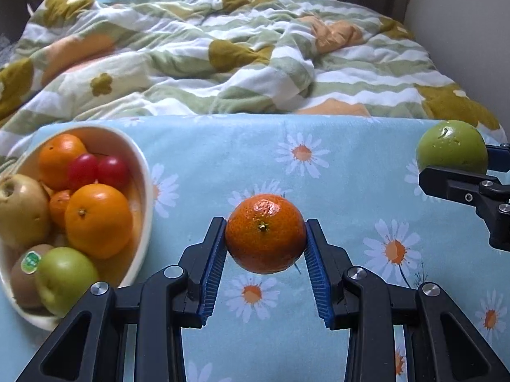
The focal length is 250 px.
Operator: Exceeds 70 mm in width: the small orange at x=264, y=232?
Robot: No.
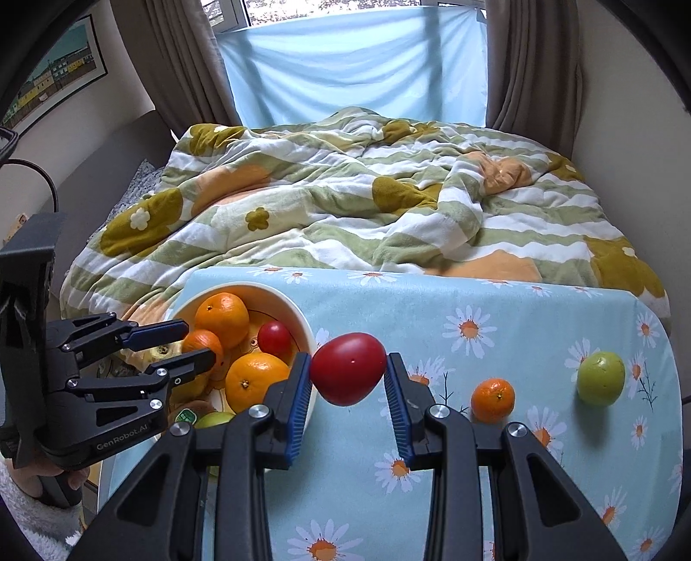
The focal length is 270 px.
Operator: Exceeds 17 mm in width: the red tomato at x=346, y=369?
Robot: Yes.
